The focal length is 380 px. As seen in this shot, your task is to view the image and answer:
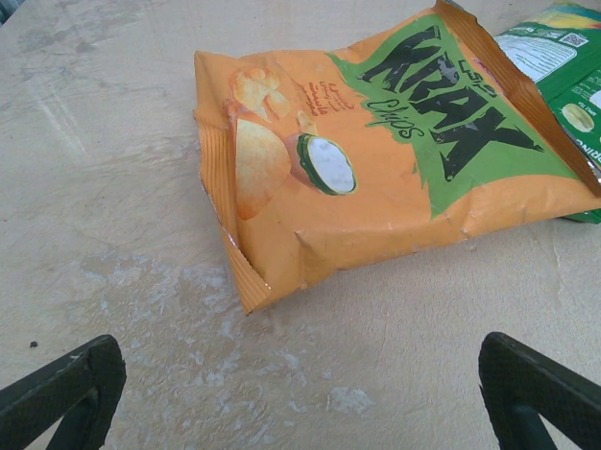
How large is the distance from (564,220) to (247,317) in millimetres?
161

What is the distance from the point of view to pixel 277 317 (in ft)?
0.53

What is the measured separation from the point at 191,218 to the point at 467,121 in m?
0.14

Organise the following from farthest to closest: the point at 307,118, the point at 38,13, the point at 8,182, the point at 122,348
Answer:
the point at 38,13 > the point at 8,182 > the point at 307,118 > the point at 122,348

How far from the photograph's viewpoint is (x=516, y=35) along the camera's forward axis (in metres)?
0.24

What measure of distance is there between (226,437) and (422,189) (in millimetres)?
123

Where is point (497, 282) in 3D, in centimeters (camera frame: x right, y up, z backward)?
(8.8, -2.6, -16.7)

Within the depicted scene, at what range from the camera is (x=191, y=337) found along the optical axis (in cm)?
15.6

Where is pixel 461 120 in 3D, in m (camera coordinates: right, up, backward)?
(0.076, 0.049, -0.176)

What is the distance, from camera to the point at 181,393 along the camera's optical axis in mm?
143

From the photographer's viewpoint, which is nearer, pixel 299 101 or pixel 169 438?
pixel 169 438

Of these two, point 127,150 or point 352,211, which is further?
point 127,150

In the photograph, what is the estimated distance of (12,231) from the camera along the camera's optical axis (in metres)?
0.19

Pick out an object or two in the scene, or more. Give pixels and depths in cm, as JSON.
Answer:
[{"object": "orange packet", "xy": [375, 158], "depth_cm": 16.9}]

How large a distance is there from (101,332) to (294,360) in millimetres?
84

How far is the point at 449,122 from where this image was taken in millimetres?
177

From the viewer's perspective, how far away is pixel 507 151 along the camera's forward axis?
0.17 meters

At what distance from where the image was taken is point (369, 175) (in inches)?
6.42
